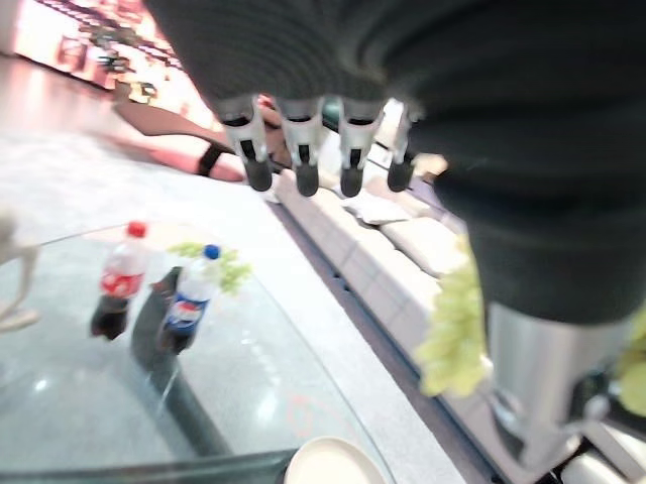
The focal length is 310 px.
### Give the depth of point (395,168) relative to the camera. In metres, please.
Approximately 0.202 metres.

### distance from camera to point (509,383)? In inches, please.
Approximately 4.3 inches.

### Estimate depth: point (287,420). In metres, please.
Approximately 0.601 metres.

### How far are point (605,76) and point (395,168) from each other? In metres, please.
Approximately 0.168 metres.

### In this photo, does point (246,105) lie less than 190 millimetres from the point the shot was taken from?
Yes.

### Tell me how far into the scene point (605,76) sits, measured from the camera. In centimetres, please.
Approximately 3.9 centimetres.

